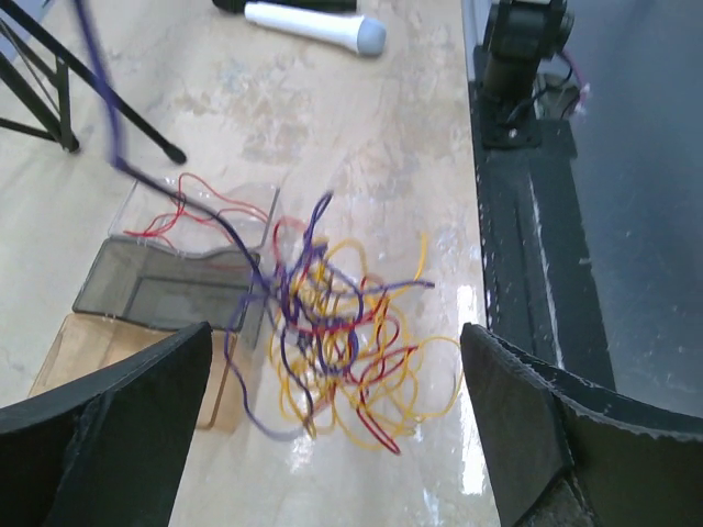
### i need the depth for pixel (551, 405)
Approximately 8.4 cm.

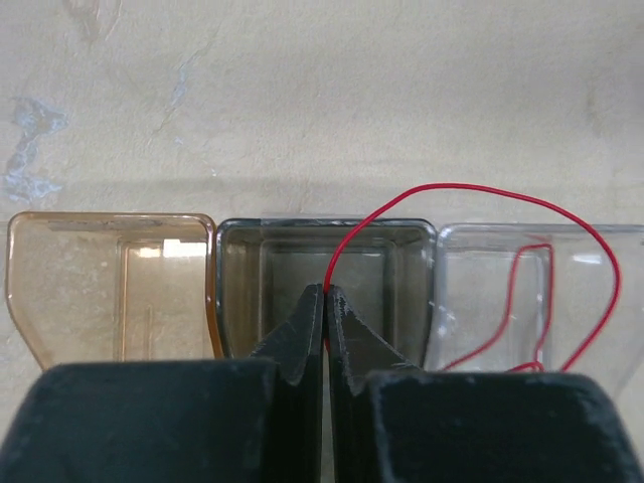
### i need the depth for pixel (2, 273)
Approximately 21.3 cm.

